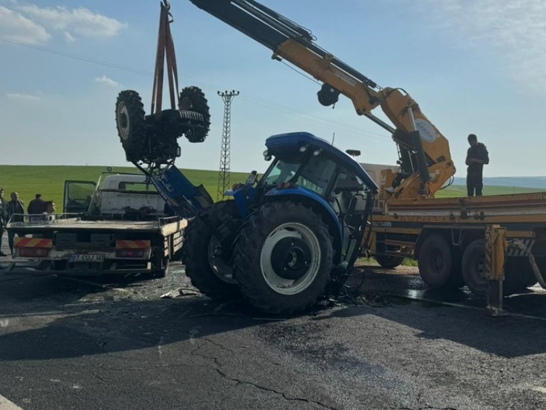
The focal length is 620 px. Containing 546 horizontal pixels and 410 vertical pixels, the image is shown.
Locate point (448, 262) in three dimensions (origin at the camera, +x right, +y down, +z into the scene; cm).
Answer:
(291, 96, 1007)

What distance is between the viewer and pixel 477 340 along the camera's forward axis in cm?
643

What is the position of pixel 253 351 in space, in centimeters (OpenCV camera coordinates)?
(-19, 141, 596)

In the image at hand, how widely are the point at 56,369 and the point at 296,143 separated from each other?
4.42 metres

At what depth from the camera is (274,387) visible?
192 inches

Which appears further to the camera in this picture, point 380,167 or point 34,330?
point 380,167

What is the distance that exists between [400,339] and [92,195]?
32.6 feet

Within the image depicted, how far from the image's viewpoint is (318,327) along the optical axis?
705 centimetres

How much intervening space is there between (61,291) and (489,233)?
21.0 feet

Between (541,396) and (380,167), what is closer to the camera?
(541,396)

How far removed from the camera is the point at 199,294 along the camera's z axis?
9.29 metres

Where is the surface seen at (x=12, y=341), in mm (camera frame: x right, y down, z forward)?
(-2627, 1375, 6376)

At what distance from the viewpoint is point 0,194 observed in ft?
49.5

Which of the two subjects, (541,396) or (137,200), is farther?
(137,200)

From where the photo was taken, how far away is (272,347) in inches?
241

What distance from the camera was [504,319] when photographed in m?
7.61

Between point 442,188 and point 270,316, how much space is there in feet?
25.0

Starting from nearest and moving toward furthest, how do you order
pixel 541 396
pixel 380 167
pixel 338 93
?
1. pixel 541 396
2. pixel 338 93
3. pixel 380 167

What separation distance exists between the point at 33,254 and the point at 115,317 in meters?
2.43

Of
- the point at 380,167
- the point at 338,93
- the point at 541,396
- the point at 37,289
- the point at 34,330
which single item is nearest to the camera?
the point at 541,396

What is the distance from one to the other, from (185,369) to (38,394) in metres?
1.20

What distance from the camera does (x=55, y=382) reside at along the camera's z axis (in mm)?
5009

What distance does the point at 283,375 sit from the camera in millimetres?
5171
